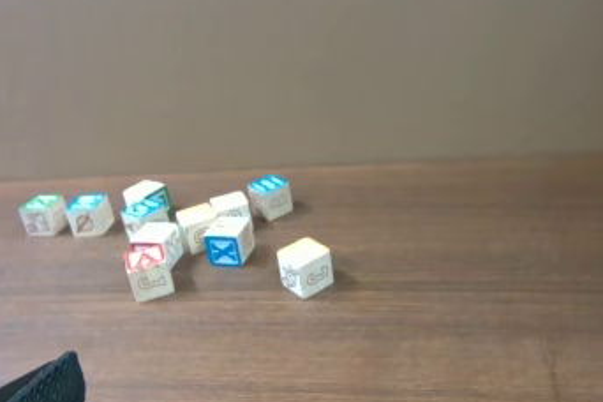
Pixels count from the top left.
1. How wide does the pale cube at pixel <147, 263> measure? Use a full sentence.
The width of the pale cube at pixel <147, 263> is 3.0 centimetres.
2. Of the pale cube at pixel <147, 263> and the bird cube at pixel <44, 208>, which one is farther from the camera? Use a full sentence.
Out of the bird cube at pixel <44, 208> and the pale cube at pixel <147, 263>, the one further from the camera is the bird cube.
3. Any idea how far the pale cube at pixel <147, 263> is from the bird cube at pixel <44, 208>? Use a full sentence.
Measured in 3D, the distance from the pale cube at pixel <147, 263> to the bird cube at pixel <44, 208> is 18.6 centimetres.
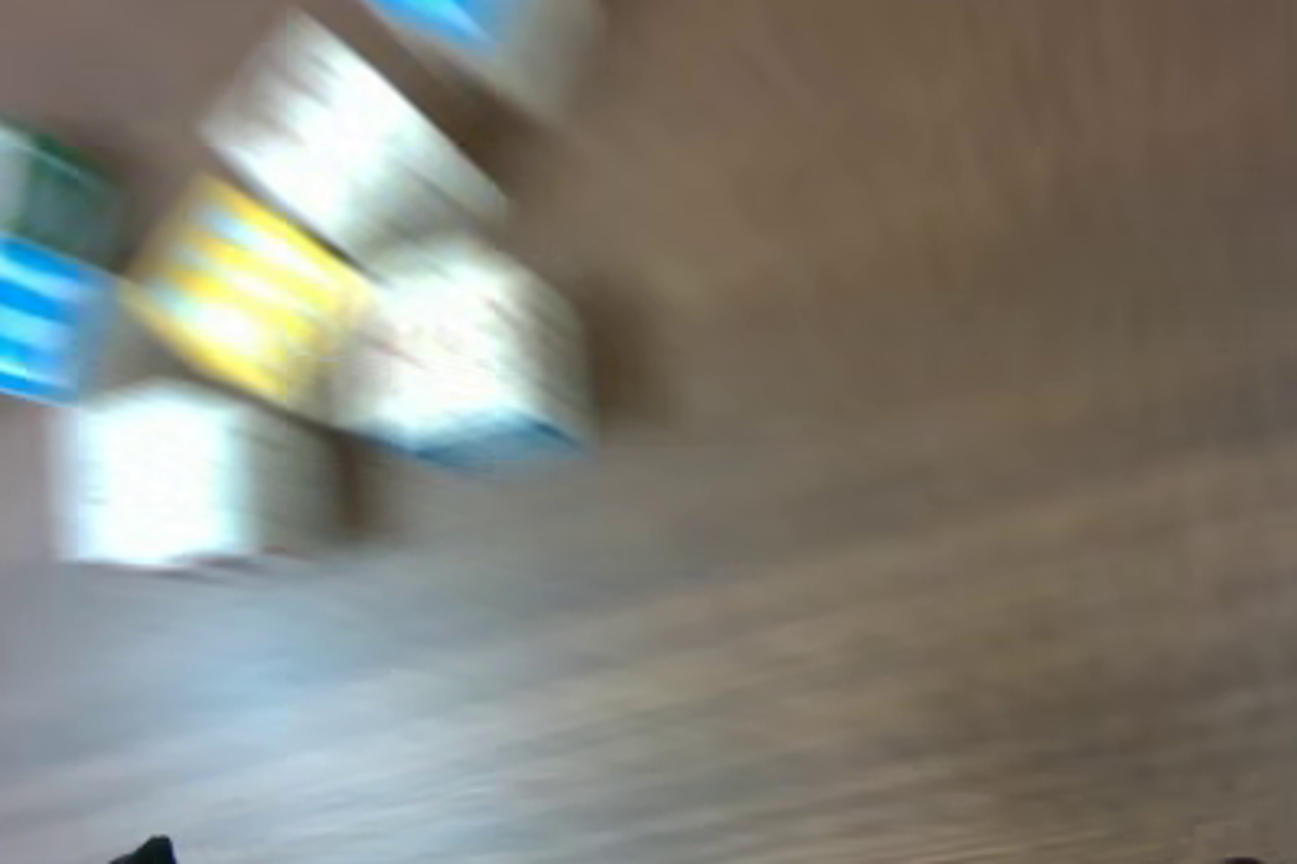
4. How wide does the cube at pixel <193, 474> measure? Tell me briefly.
The width of the cube at pixel <193, 474> is 3.5 centimetres.
